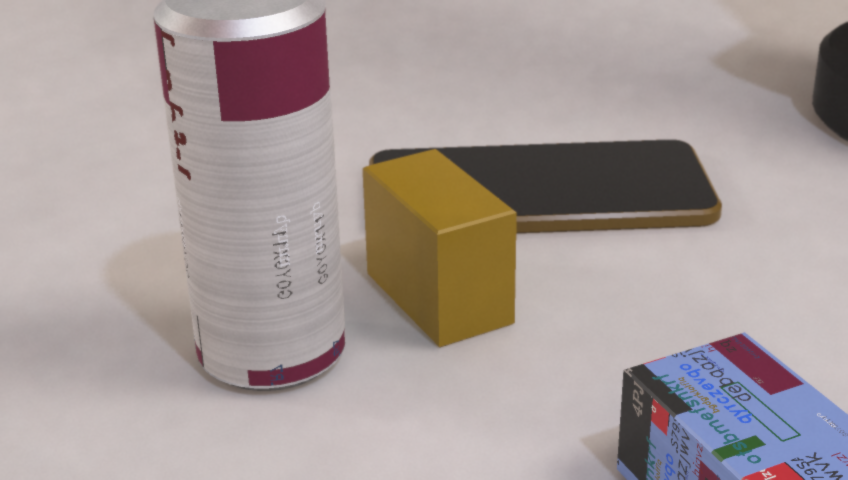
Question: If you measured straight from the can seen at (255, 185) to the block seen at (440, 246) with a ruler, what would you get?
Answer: 7.5 centimetres

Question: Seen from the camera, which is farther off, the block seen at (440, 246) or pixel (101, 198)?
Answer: pixel (101, 198)

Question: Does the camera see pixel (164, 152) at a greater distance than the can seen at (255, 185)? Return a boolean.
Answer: true

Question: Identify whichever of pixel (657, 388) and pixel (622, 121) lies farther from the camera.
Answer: pixel (622, 121)

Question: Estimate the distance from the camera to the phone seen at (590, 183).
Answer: 56.4 centimetres

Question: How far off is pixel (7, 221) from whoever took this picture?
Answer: 56.2 centimetres

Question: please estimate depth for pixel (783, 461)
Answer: 35.2 centimetres

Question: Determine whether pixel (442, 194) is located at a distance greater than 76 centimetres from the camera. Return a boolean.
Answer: false

